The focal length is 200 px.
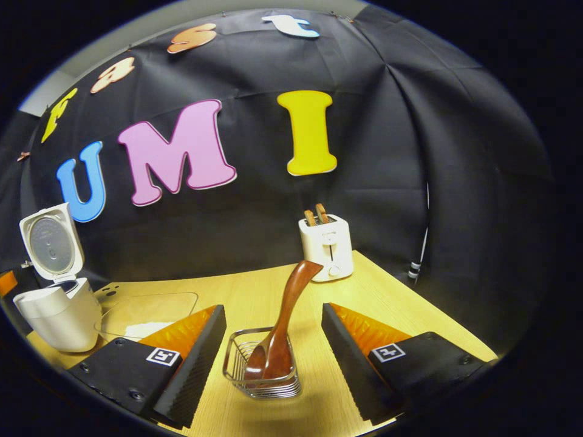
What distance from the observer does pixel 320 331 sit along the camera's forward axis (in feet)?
1.04

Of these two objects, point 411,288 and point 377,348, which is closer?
point 377,348

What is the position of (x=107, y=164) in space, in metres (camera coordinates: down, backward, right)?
(-0.215, -0.403, -0.595)

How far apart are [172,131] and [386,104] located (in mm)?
697

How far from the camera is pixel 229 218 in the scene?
0.59 m

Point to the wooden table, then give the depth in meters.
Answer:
(252, 297), 0.486 meters

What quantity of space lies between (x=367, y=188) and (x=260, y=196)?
34.8cm

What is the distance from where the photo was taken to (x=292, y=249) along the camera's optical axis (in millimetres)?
675

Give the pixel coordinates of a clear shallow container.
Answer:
(146, 315)

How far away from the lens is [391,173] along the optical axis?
0.57m

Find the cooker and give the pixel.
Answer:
(58, 312)

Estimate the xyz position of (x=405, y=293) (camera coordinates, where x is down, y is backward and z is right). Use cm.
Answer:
(19.3, -37.0, 27.4)

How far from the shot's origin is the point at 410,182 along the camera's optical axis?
56.7cm

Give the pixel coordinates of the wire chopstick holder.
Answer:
[260,372]

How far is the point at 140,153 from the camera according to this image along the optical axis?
435mm

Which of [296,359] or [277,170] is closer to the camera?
[296,359]

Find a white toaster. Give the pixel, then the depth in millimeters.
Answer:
[327, 246], 482 millimeters

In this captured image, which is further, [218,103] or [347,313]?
[218,103]

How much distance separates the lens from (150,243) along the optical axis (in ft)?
1.82

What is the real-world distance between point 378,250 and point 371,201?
207 millimetres

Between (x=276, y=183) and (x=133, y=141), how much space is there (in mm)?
495

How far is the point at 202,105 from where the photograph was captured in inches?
17.43

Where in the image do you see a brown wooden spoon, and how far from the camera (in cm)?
[284,321], 19.3 cm
